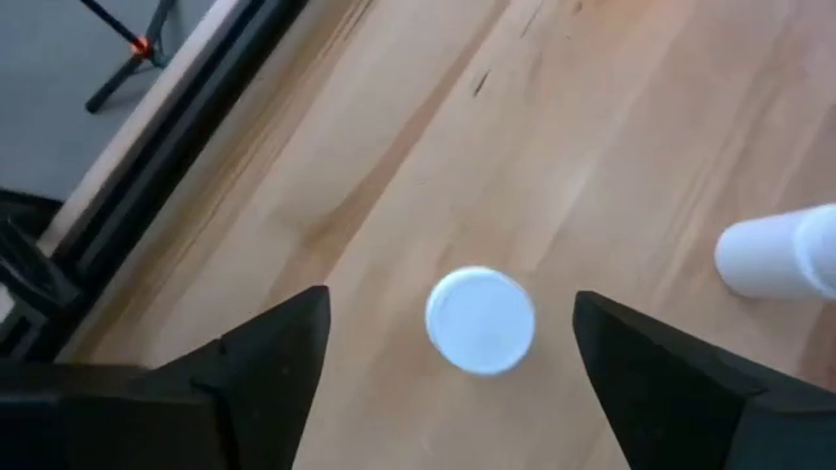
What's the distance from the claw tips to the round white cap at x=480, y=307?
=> 36 millimeters
